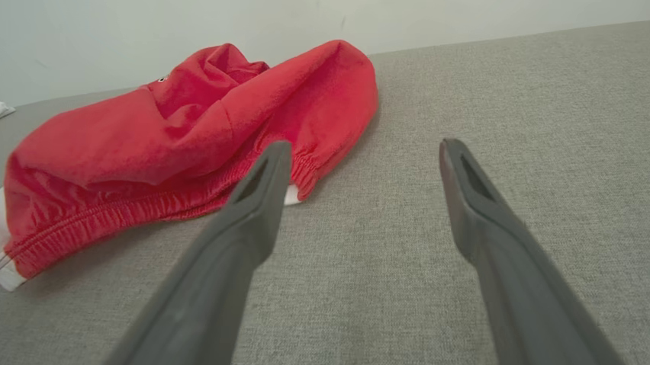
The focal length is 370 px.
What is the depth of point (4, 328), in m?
0.204
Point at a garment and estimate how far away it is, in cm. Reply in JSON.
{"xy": [194, 143], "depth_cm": 21.5}
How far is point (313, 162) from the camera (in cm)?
23.8
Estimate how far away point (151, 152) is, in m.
0.205
